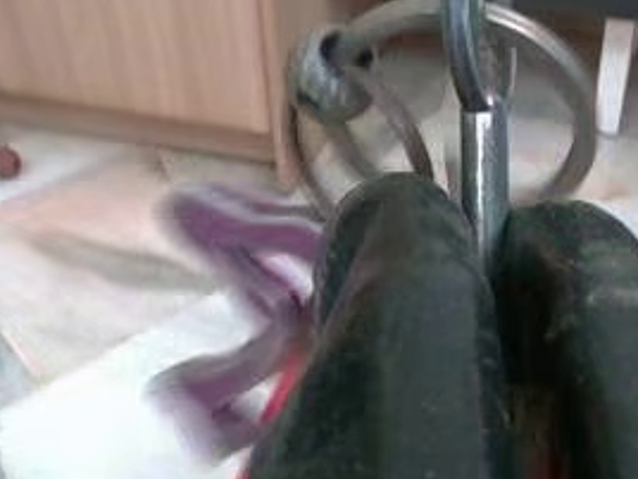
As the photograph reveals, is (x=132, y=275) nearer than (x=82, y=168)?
Yes

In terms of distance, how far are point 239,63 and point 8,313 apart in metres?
0.369

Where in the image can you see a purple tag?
[241,372]

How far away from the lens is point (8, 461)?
91.4 centimetres

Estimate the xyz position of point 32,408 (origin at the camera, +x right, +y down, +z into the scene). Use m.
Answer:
(-0.274, 0.163, 0.958)

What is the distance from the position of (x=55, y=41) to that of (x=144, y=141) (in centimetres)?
16.3

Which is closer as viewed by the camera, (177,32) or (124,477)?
(124,477)

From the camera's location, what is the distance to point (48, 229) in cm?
116.6

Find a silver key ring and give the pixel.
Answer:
[446, 91]

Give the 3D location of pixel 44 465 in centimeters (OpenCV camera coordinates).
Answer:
(-24.9, 20.7, 90.6)

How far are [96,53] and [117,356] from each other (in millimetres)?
381

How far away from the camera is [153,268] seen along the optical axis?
1.102 metres

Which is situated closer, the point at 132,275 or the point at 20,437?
the point at 20,437

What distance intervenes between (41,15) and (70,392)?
1.504 ft

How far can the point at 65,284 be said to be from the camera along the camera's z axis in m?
1.091

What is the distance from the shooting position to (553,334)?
2.75 inches

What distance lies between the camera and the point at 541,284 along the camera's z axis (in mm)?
77

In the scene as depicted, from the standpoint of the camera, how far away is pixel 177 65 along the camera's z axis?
1.139m

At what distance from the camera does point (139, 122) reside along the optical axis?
122.2 centimetres
